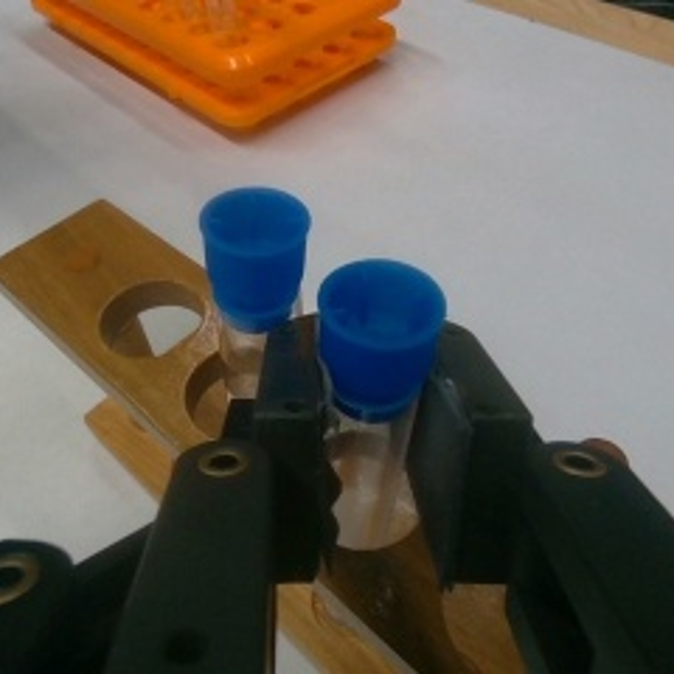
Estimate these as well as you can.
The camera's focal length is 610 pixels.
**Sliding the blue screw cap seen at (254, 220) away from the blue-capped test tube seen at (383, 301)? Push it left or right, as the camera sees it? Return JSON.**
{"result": "left"}

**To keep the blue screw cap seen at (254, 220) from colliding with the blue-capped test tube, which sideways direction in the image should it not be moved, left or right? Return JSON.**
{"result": "right"}

